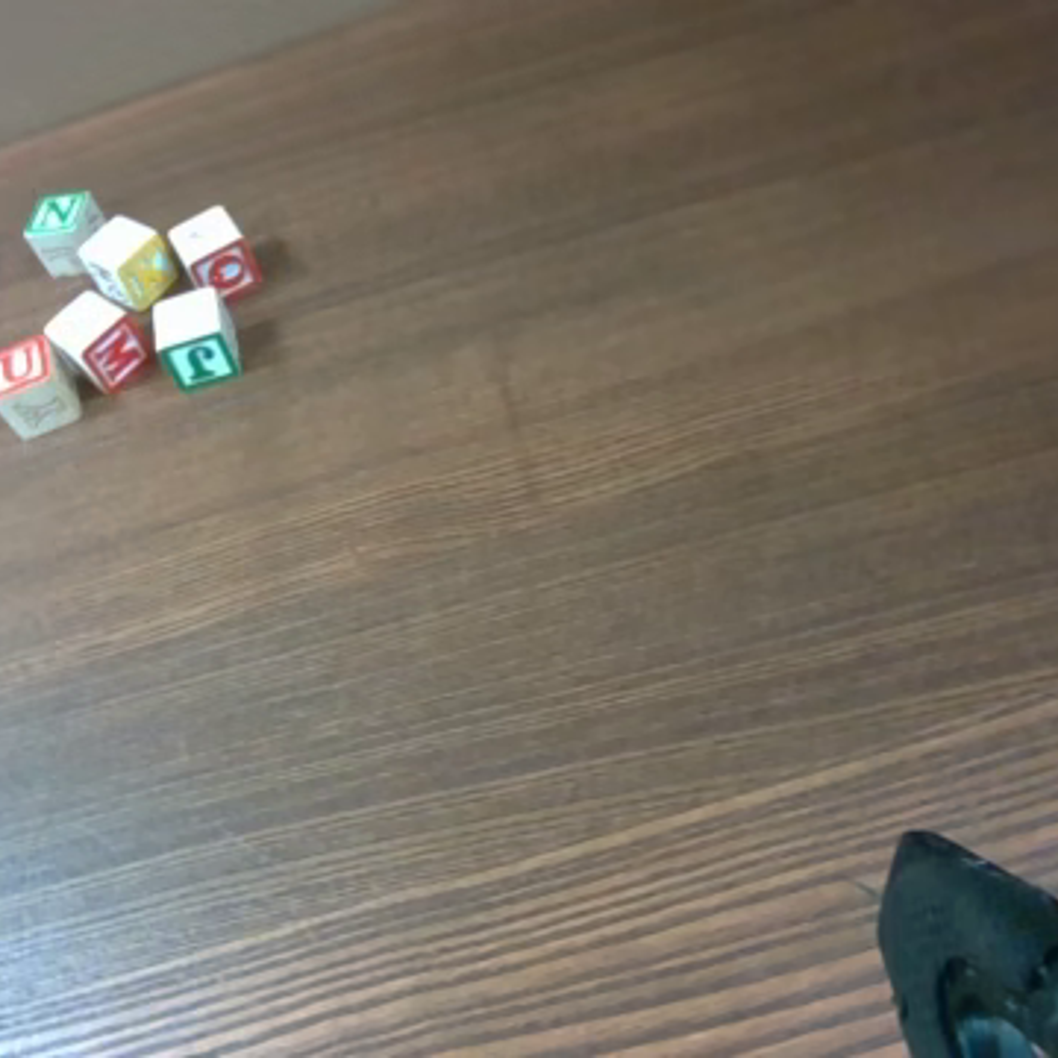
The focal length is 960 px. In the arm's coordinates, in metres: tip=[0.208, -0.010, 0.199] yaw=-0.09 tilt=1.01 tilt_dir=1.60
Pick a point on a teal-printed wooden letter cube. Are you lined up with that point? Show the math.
Teal-printed wooden letter cube: at (192, 324)
Where the gripper would land, going straight down: (559, 1044)
Gap right in the image ≈ -0.142 m
Gap up in the image ≈ 0.282 m
Image right, in the arm's axes = (cos(yaw), sin(yaw)) = (cos(-0.09), sin(-0.09)) = (0.996, -0.090)
Image up, in the arm's axes = (-sin(yaw), cos(yaw)) = (0.090, 0.996)
Move = gap right × image right + gap up × image up = -0.142 × (0.996, -0.090) + 0.282 × (0.090, 0.996) = (-0.116, 0.294) m
New position = tip + move = (0.208, -0.010) + (-0.116, 0.294) = (0.092, 0.284) m
Distance to move = √((-0.116)² + 0.294²) = 0.316 m
Lined up (within 0.02 m)? 0.316 ≥ 0.02, so no
